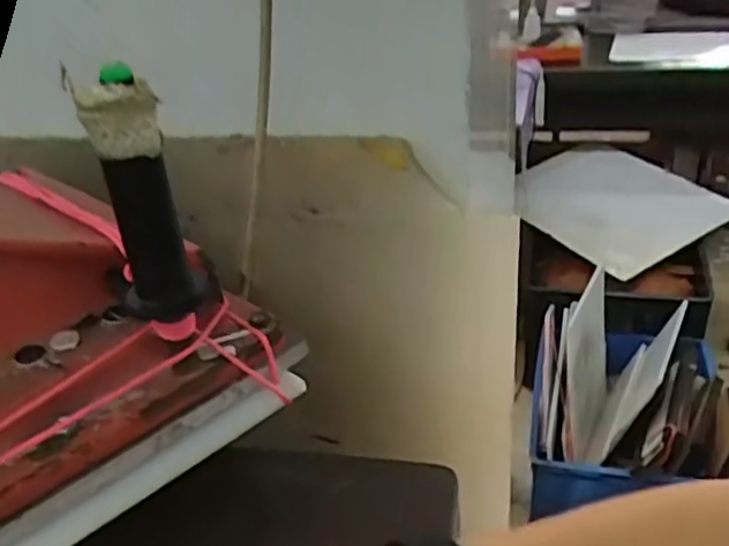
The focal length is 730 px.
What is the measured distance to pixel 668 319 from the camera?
81.74 inches

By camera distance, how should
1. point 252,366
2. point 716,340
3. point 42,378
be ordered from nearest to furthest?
point 42,378 < point 252,366 < point 716,340

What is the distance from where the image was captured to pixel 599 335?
1971 millimetres

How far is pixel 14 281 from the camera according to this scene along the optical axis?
478 millimetres

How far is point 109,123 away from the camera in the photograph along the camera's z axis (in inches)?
14.38

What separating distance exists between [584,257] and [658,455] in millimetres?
736

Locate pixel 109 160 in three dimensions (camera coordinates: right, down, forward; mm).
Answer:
(-132, -58, 378)

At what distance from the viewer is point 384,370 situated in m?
0.720

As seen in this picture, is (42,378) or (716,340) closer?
(42,378)

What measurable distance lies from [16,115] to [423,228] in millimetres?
453

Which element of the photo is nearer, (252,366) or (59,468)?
(59,468)

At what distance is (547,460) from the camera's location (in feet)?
5.326

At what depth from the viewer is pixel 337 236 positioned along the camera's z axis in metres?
0.661

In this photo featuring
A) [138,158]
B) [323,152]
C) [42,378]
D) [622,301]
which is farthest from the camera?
[622,301]

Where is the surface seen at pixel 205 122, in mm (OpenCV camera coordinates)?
(-146, -138, 673)

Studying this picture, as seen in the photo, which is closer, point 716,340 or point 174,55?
point 174,55

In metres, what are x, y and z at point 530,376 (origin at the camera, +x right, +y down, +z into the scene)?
(0.482, 0.301, 2.135)

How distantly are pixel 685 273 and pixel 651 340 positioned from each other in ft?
1.457

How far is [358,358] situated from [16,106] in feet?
1.445

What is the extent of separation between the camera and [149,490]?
17.11 inches

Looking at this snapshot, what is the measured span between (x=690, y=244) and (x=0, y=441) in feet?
8.786

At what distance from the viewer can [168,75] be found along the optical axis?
0.661 metres

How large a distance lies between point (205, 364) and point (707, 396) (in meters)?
1.598
